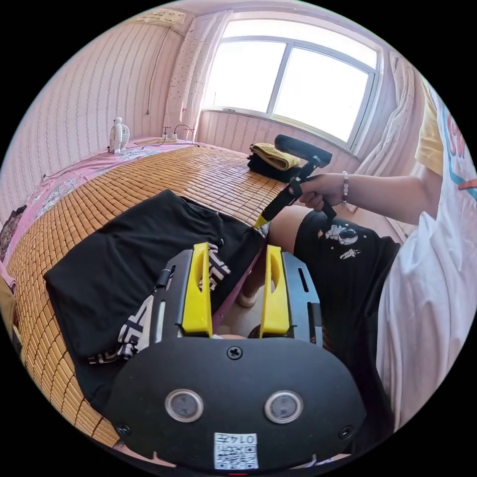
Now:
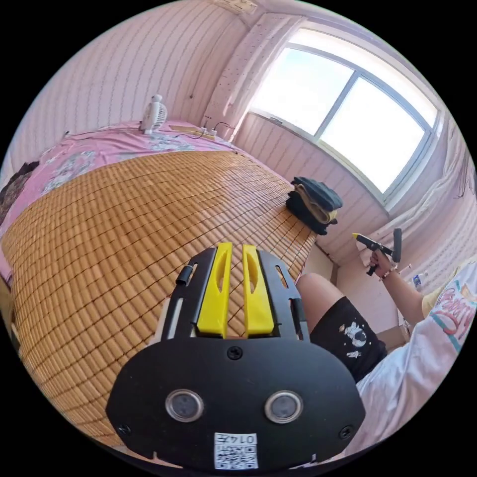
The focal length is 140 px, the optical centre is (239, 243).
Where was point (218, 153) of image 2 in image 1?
[181, 149]
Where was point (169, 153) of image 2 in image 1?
[139, 159]
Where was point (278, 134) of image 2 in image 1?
[233, 121]
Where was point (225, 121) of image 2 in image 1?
[182, 123]
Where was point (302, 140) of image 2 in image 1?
[256, 119]
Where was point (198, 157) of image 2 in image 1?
[164, 156]
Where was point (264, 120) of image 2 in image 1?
[218, 113]
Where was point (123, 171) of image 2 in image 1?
[103, 179]
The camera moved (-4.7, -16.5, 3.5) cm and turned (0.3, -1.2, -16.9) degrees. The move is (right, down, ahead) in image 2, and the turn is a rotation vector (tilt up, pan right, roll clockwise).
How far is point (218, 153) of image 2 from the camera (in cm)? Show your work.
Same point in image 1: (181, 149)
Lens distortion: too large to triangulate
Depth ≈ 77.1 cm
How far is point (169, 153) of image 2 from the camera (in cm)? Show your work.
Same point in image 1: (139, 159)
Lens distortion: too large to triangulate
Depth ≈ 55.8 cm
